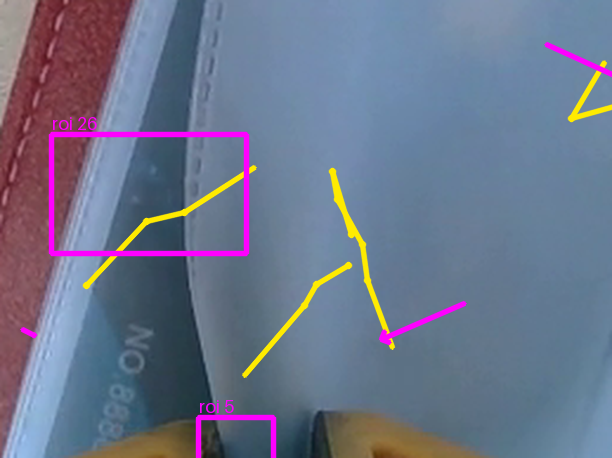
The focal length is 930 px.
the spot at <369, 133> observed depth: 9.7 centimetres.
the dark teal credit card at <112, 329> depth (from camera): 10.6 centimetres.
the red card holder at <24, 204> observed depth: 10.6 centimetres.
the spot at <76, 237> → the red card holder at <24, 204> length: 0.8 centimetres.
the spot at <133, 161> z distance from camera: 10.0 centimetres.
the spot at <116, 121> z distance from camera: 9.9 centimetres.
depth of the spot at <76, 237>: 10.4 centimetres.
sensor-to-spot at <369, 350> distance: 10.4 centimetres.
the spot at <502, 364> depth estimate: 10.7 centimetres.
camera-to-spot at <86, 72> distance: 10.0 centimetres.
